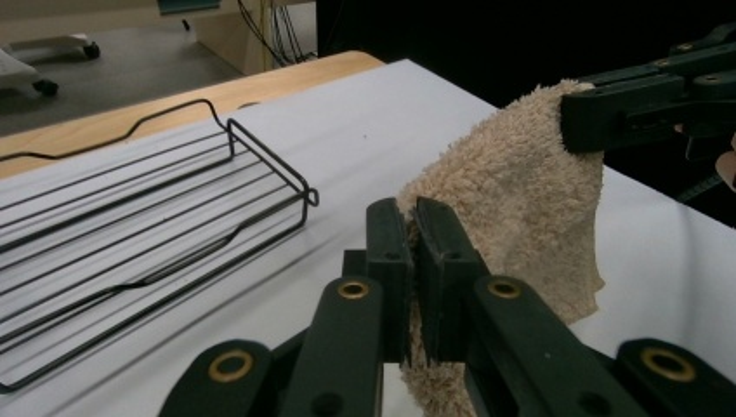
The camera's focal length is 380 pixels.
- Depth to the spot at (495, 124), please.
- Around 14.4 centimeters
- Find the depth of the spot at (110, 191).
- Around 30.4 centimeters
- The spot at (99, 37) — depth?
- Around 176.3 centimeters
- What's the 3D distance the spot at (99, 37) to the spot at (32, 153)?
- Around 187.3 centimeters
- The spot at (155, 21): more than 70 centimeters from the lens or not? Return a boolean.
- True
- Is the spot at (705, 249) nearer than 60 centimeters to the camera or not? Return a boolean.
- True
